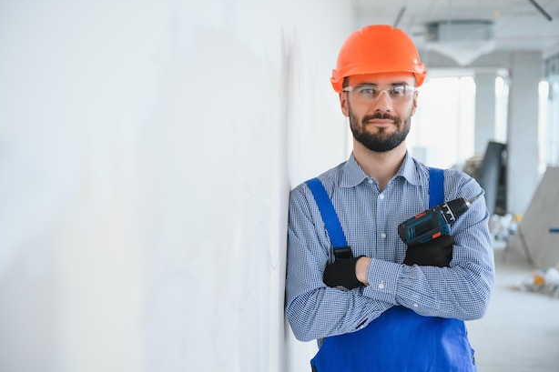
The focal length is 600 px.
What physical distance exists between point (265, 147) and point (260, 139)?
0.18 feet

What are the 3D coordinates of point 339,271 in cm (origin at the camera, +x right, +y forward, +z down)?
(16, 161, 23)

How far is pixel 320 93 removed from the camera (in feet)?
8.82

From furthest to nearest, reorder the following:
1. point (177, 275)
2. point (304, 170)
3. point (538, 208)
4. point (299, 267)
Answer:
point (538, 208) > point (304, 170) > point (299, 267) > point (177, 275)

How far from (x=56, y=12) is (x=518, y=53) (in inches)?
515

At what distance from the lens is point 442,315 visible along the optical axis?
61.6 inches

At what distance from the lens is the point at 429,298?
154cm

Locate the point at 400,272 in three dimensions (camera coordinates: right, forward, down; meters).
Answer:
(0.32, 1.57, 0.23)

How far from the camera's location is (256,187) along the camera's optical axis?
124cm

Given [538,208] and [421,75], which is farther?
[538,208]

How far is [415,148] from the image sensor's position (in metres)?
12.9

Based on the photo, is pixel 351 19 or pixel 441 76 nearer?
pixel 351 19

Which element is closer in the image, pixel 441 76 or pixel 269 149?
pixel 269 149

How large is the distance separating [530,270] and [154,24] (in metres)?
7.57

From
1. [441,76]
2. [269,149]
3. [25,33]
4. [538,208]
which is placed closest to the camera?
[25,33]

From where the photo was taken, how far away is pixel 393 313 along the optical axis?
162 cm

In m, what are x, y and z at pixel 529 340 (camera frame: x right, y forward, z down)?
(2.03, 4.87, 1.26)

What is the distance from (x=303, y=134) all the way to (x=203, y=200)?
3.86 feet

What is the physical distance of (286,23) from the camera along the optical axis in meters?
1.56

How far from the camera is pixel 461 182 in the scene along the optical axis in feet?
5.62

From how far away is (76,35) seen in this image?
1.52 feet

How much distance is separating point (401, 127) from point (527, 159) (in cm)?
1142

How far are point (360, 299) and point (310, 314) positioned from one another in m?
0.14
